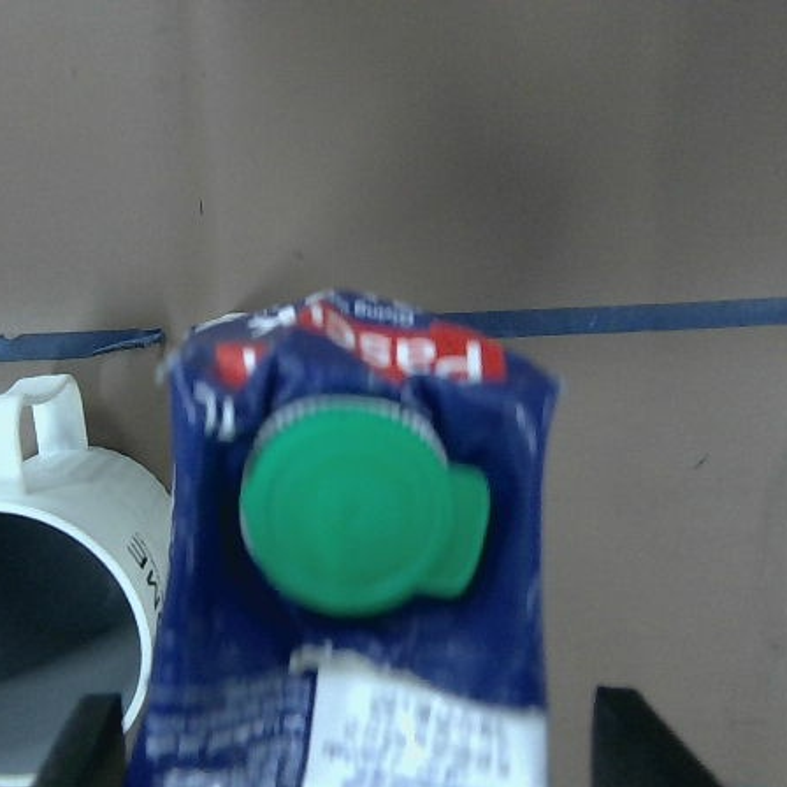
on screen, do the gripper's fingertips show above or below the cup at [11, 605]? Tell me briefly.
The gripper's fingertips appear below the cup at [11, 605] in the picture.
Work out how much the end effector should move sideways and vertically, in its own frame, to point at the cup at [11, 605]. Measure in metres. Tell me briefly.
Go 0.117 m left and 0.023 m down.
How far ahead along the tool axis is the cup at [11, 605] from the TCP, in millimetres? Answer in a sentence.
The gripper's remaining advance to be level with the cup at [11, 605] is 137 mm.
